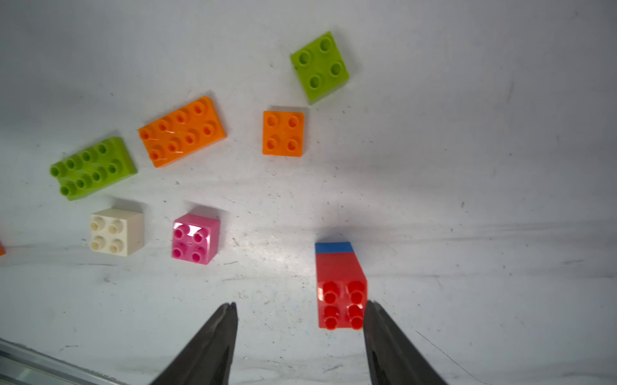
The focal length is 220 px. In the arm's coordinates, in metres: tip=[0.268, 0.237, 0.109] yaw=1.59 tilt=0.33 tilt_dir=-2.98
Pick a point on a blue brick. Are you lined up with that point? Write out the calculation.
Blue brick: pixel (341, 246)
Going straight down, the gripper lands at: (308, 238)
Error right in the picture ≈ 0.029 m
Error up in the picture ≈ -0.004 m
Picture right, in the arm's axes = (cos(yaw), sin(yaw)) = (cos(1.59), sin(1.59)) = (-0.019, 1.000)
Picture up, in the arm's axes = (-sin(yaw), cos(yaw)) = (-1.000, -0.019)
Move = error right × picture right + error up × picture up = 0.029 × (-0.019, 1.000) + (-0.004) × (-1.000, -0.019) = (0.003, 0.029) m
Target = tip + move = (0.268, 0.237) + (0.003, 0.029) = (0.271, 0.266) m
Distance to move = √(0.003² + 0.029²) = 0.029 m
Lined up (within 0.02 m)? 0.029 ≥ 0.02, so no
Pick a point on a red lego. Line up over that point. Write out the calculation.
Red lego: pixel (341, 279)
Going straight down, the gripper lands at: (308, 238)
Error right in the picture ≈ 0.023 m
Error up in the picture ≈ -0.005 m
Picture right, in the arm's axes = (cos(yaw), sin(yaw)) = (cos(1.59), sin(1.59)) = (-0.019, 1.000)
Picture up, in the arm's axes = (-sin(yaw), cos(yaw)) = (-1.000, -0.019)
Move = error right × picture right + error up × picture up = 0.023 × (-0.019, 1.000) + (-0.005) × (-1.000, -0.019) = (0.005, 0.023) m
Target = tip + move = (0.268, 0.237) + (0.005, 0.023) = (0.273, 0.260) m
Distance to move = √(0.005² + 0.023²) = 0.024 m
Already lined up (within 0.02 m)? 0.024 ≥ 0.02, so no
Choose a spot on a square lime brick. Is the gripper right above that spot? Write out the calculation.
Square lime brick: pixel (318, 60)
Going straight down, the gripper lands at: (308, 238)
Error right in the picture ≈ 0.006 m
Error up in the picture ≈ 0.128 m
Picture right, in the arm's axes = (cos(yaw), sin(yaw)) = (cos(1.59), sin(1.59)) = (-0.019, 1.000)
Picture up, in the arm's axes = (-sin(yaw), cos(yaw)) = (-1.000, -0.019)
Move = error right × picture right + error up × picture up = 0.006 × (-0.019, 1.000) + 0.128 × (-1.000, -0.019) = (-0.128, 0.004) m
Target = tip + move = (0.268, 0.237) + (-0.128, 0.004) = (0.140, 0.241) m
Distance to move = √((-0.128)² + 0.004²) = 0.128 m
Lined up (within 0.02 m)? 0.128 ≥ 0.02, so no
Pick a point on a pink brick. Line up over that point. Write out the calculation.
Pink brick: pixel (196, 230)
Going straight down, the gripper lands at: (308, 238)
Error right in the picture ≈ -0.090 m
Error up in the picture ≈ 0.011 m
Picture right, in the arm's axes = (cos(yaw), sin(yaw)) = (cos(1.59), sin(1.59)) = (-0.019, 1.000)
Picture up, in the arm's axes = (-sin(yaw), cos(yaw)) = (-1.000, -0.019)
Move = error right × picture right + error up × picture up = -0.090 × (-0.019, 1.000) + 0.011 × (-1.000, -0.019) = (-0.009, -0.090) m
Target = tip + move = (0.268, 0.237) + (-0.009, -0.090) = (0.259, 0.147) m
Distance to move = √((-0.009)² + (-0.090)²) = 0.090 m
Already lined up (within 0.02 m)? 0.090 ≥ 0.02, so no
